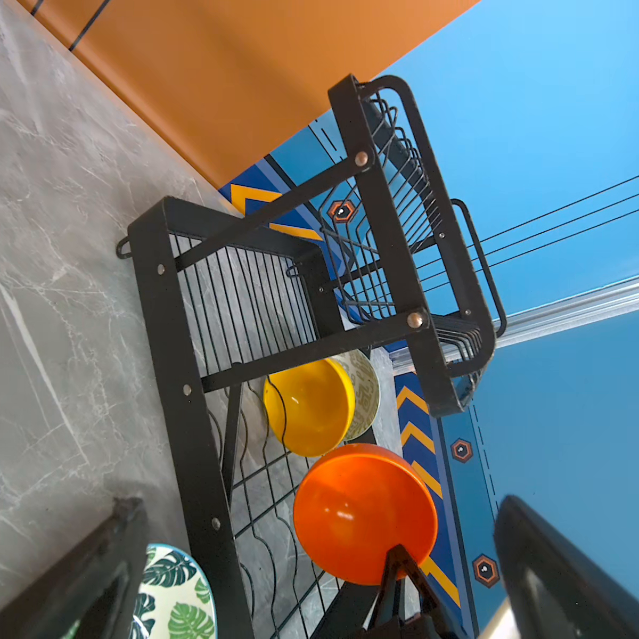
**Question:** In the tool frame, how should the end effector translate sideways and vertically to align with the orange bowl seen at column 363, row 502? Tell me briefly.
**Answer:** Shift 0.031 metres right and 0.177 metres down.

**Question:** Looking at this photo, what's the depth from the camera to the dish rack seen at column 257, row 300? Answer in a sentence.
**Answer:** The distance between the lens and the dish rack is 0.473 metres.

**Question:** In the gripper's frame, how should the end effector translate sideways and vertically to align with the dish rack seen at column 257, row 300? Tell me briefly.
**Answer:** Move the gripper 0.090 metres left and 0.110 metres down.

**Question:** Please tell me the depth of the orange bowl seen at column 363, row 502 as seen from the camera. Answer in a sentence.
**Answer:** From where the picture was taken, the orange bowl is about 0.297 metres away.

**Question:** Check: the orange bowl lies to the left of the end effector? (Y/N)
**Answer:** N

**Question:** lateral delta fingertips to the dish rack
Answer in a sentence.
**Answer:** I need to move sideways to line up with the dish rack, and the move is 0.090 metres left.

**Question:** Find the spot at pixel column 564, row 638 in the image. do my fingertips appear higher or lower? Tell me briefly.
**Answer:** The fingertips are higher in the image.

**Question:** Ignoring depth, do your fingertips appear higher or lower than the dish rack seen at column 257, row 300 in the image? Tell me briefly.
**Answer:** The fingertips are lower in the image.

